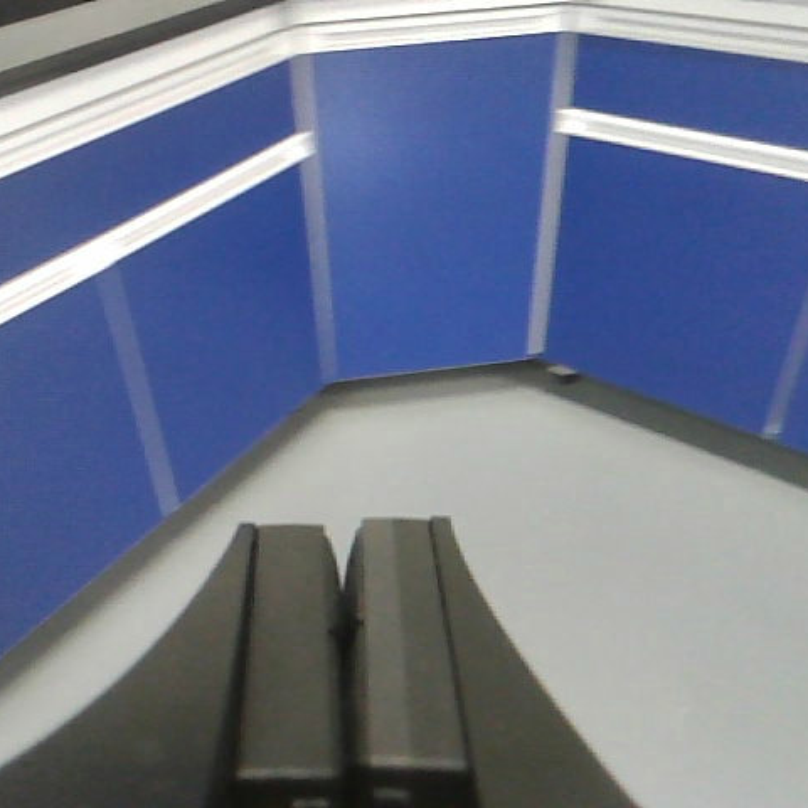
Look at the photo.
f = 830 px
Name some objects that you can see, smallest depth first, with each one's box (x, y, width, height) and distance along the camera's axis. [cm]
blue cabinet: [118, 170, 204, 328]; 118.6 cm
blue cabinet: [315, 37, 239, 340]; 123.3 cm

